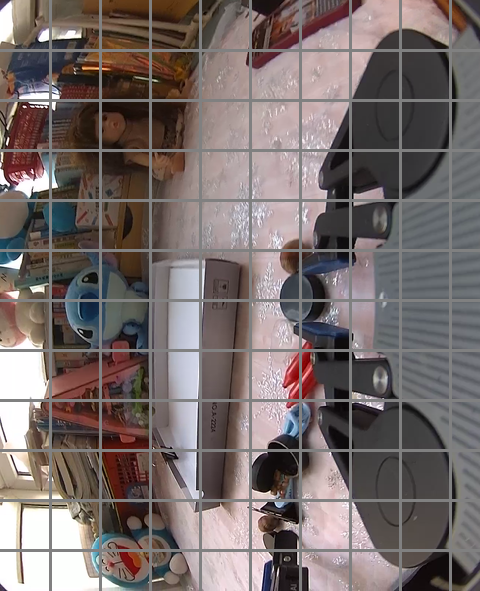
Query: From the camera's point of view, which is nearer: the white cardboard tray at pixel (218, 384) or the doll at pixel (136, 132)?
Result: the white cardboard tray
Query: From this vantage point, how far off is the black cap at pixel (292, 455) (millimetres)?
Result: 173 mm
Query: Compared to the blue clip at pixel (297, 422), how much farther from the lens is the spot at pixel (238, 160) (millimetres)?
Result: 105 mm
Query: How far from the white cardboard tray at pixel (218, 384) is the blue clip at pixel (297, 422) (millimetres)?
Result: 109 mm
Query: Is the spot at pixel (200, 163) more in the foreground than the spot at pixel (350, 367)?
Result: nope
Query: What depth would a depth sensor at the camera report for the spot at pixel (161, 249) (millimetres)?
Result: 510 mm
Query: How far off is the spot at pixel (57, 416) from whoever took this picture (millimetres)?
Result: 402 mm
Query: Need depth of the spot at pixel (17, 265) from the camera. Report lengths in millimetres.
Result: 517 mm
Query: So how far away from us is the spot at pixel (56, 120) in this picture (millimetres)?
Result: 457 mm
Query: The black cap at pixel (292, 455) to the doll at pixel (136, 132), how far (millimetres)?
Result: 555 mm
